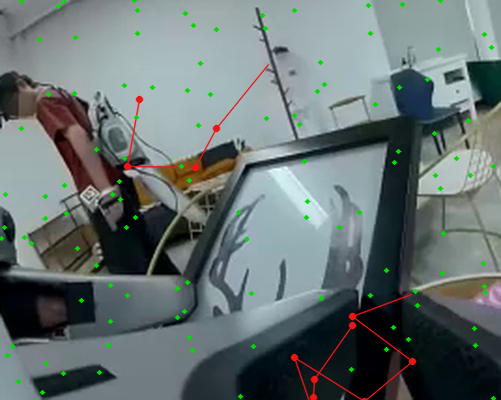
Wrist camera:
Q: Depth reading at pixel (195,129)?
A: 3.17 m
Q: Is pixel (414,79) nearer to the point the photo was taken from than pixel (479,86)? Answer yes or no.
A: yes
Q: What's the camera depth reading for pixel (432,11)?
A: 2.50 m
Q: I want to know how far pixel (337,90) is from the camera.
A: 2.88 m
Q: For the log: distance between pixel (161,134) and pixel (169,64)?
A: 0.73 m
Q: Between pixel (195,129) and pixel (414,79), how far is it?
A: 2.30 m
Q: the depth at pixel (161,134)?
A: 3.22 m
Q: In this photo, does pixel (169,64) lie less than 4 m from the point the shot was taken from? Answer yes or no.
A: yes
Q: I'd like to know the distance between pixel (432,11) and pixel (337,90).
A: 1.70 m
